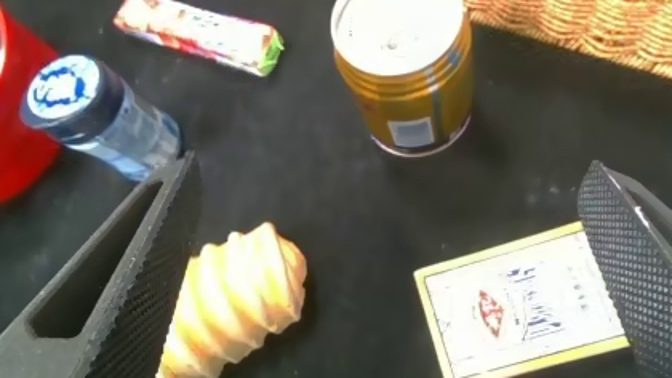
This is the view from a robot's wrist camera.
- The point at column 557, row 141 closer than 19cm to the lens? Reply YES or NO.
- NO
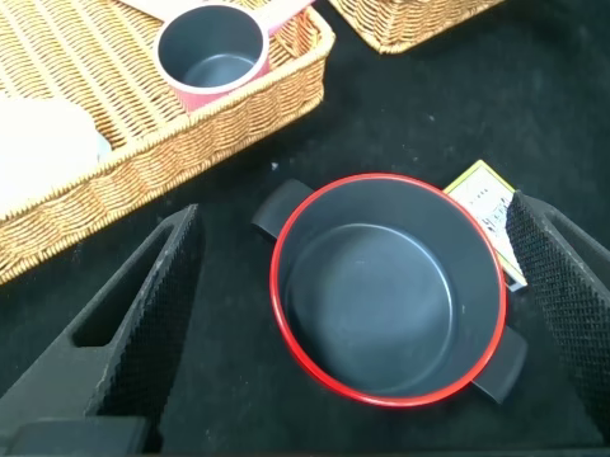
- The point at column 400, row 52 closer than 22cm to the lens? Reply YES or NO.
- NO
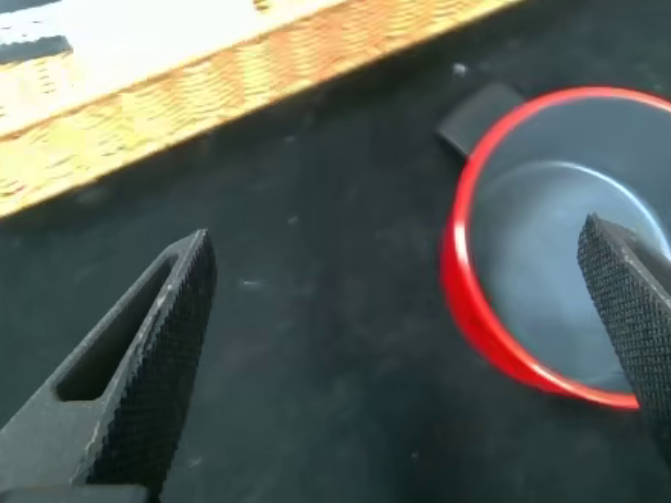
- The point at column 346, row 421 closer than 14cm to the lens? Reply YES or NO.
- NO
